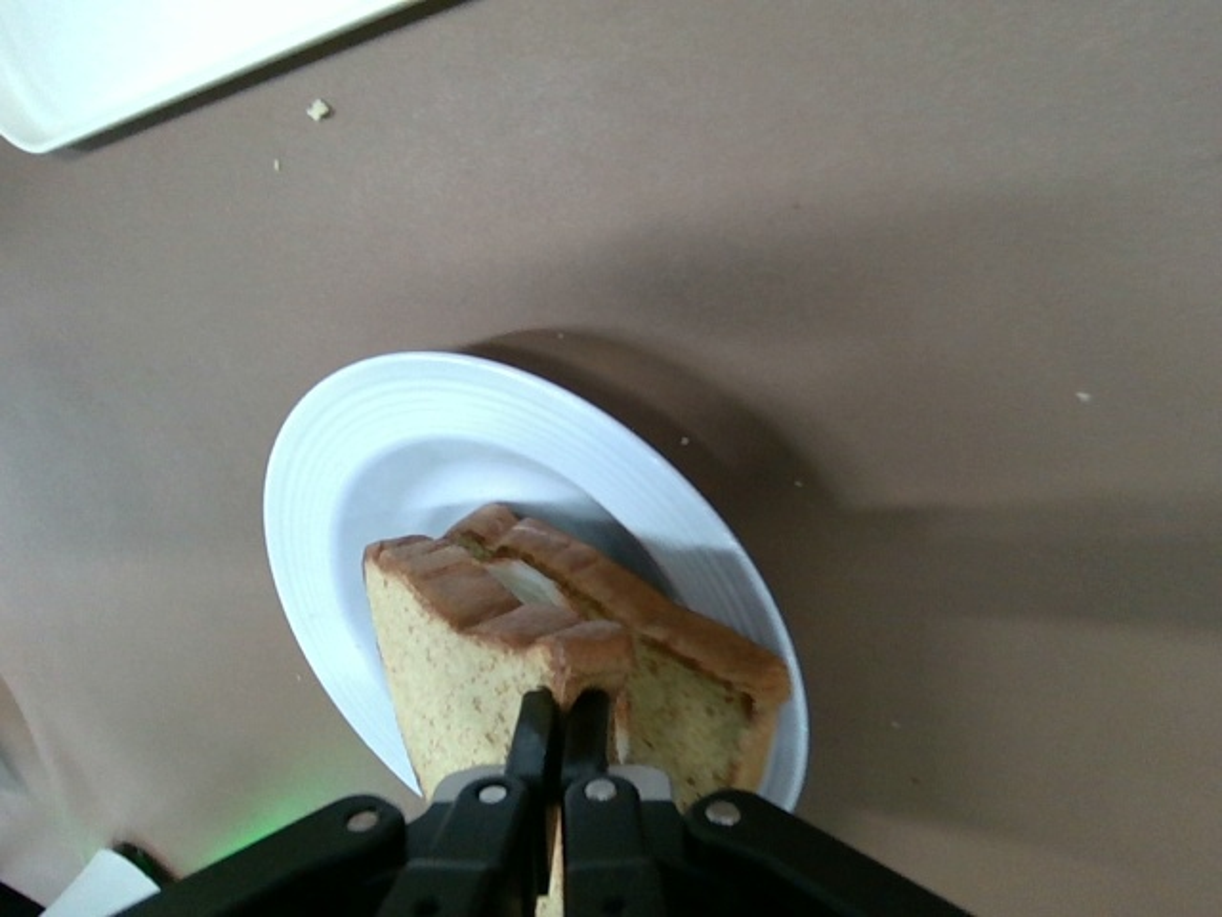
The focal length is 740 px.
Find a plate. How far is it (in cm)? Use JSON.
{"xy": [405, 440], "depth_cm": 24.4}
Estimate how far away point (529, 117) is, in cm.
20.8
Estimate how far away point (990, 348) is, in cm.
17.8
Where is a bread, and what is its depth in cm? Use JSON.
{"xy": [707, 688], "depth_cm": 19.3}
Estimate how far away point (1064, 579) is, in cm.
19.1
